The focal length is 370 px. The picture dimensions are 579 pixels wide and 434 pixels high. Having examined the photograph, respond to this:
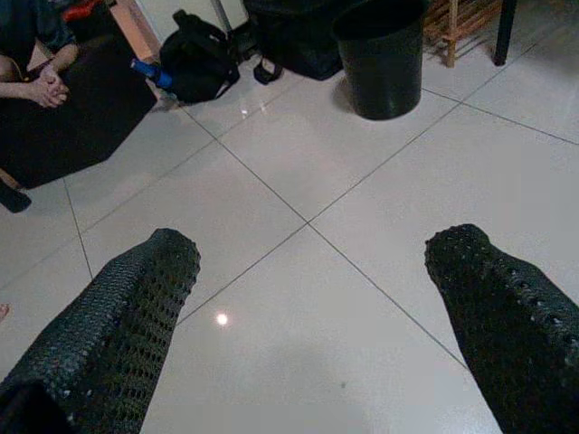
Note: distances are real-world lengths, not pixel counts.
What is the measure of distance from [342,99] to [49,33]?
1010 millimetres

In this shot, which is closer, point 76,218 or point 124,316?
point 124,316

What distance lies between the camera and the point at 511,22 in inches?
36.65

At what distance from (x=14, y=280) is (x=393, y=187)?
116.4cm

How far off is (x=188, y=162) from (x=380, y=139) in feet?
2.031

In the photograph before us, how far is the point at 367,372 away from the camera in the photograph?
658 mm

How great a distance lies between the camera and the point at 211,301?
859 millimetres

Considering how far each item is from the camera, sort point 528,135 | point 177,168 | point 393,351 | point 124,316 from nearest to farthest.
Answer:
point 124,316 < point 393,351 < point 528,135 < point 177,168

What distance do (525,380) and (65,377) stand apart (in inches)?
2.99

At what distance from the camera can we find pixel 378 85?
0.954m

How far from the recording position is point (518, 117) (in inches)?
34.95

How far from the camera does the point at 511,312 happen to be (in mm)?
67

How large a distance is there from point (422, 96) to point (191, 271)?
1076mm

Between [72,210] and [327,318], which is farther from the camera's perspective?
[72,210]

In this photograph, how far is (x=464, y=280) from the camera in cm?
8.4

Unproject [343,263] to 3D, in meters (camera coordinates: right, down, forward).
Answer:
(0.120, 0.110, 0.810)

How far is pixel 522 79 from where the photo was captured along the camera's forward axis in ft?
3.130

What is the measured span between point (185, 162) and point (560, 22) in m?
1.187

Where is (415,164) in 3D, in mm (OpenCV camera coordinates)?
(313, -122, 906)

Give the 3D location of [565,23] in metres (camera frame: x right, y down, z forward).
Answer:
(0.775, -0.534, 1.029)

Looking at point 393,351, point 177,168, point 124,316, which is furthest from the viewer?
point 177,168

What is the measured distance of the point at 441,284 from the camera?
100mm
